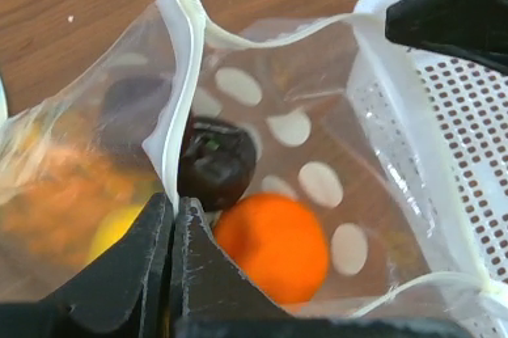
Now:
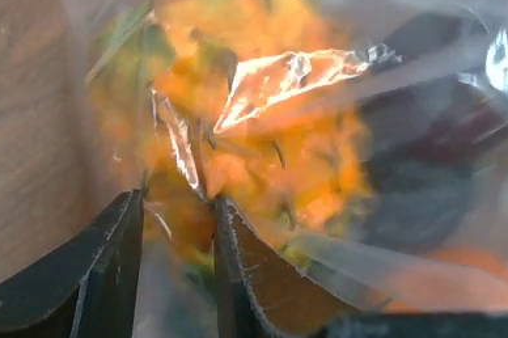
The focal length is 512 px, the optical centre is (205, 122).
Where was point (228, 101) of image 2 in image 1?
hidden
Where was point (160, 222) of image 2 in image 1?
hidden
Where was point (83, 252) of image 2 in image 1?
on the gripper
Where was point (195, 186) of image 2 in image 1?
hidden
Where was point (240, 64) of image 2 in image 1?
hidden
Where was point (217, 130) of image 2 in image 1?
hidden
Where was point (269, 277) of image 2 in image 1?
on the gripper
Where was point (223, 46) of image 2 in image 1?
hidden
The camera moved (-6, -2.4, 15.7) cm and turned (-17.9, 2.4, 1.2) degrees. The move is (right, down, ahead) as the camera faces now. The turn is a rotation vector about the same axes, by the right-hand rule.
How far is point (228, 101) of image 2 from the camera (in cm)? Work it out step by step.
Same point in image 1: hidden, so can't triangulate
Depth by eye ~ 23.4 cm
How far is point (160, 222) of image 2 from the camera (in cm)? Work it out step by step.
Same point in image 1: hidden, so can't triangulate
Depth by eye ~ 22.0 cm
